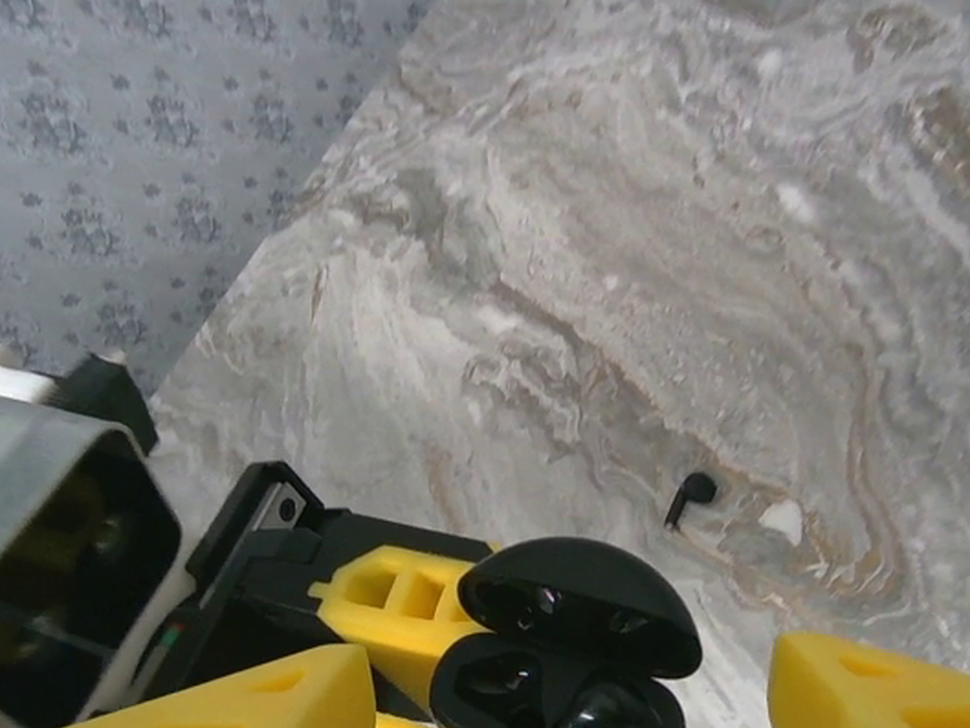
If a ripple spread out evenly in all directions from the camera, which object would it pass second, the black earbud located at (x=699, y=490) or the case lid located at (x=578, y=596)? the black earbud
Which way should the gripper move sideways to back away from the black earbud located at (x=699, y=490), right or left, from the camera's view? left
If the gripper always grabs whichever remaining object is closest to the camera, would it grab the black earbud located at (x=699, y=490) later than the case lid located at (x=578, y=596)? yes
